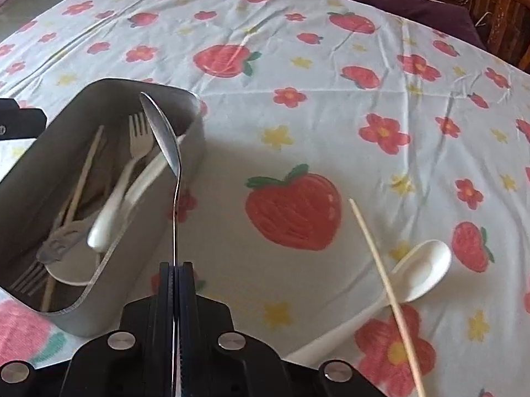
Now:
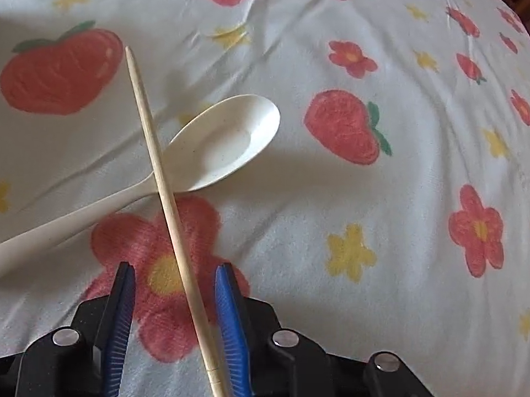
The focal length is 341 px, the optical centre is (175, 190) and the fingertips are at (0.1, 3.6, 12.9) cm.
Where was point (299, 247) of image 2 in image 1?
[456, 327]
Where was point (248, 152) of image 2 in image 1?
[432, 276]
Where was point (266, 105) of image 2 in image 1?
[442, 247]
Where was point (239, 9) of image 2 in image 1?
[400, 157]
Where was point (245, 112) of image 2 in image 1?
[429, 251]
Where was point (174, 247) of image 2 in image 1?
[402, 337]
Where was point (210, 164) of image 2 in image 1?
[412, 283]
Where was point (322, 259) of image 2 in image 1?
[466, 332]
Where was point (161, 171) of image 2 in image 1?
[392, 292]
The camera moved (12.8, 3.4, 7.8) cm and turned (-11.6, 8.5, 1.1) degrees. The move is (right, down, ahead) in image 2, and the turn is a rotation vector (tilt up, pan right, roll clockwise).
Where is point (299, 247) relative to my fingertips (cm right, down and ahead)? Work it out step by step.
Same point in image 1: (456, 327)
Lens distortion: too large to triangulate
Estimated depth ≈ 13.9 cm
Right of the camera ≈ 5.4 cm
Down from the camera ≈ 2.5 cm
From the fingertips = (right, down, depth) − fingertips = (5.4, 2.5, 13.9) − (0.1, 3.6, 12.9) = (5.3, -1.1, 1.0) cm
Between the fingers? no
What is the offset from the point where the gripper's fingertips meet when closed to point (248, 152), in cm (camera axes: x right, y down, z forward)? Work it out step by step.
Same point in image 1: (432, 276)
Lens distortion: too large to triangulate
Estimated depth ≈ 14.2 cm
Right of the camera = (x − centre x) × depth / focal length = (248 − 175) × 14.2 / 341 = 3.0 cm
Down from the camera = (y − centre y) × depth / focal length = (152 − 190) × 14.2 / 341 = -1.6 cm
From the fingertips = (right, down, depth) − fingertips = (3.0, -1.6, 14.2) − (0.1, 3.6, 12.9) = (2.9, -5.2, 1.3) cm
Between the fingers? no
